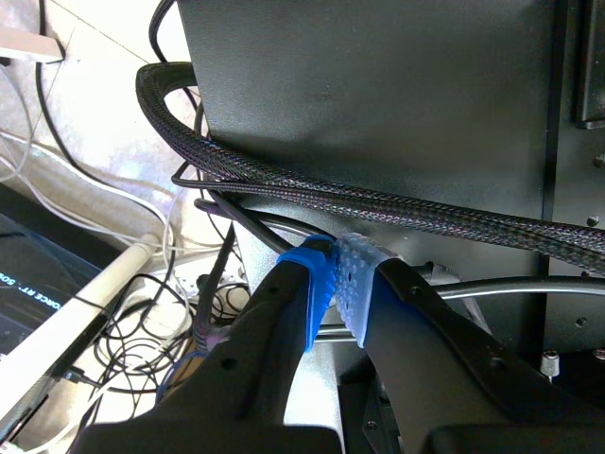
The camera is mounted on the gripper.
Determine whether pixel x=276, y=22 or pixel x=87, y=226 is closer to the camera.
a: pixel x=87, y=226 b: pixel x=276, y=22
b
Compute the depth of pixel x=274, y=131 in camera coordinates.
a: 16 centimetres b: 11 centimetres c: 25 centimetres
a
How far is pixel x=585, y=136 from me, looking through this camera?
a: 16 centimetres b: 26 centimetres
a
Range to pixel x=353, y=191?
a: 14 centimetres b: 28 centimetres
a
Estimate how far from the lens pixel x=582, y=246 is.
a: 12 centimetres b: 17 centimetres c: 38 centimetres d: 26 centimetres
a
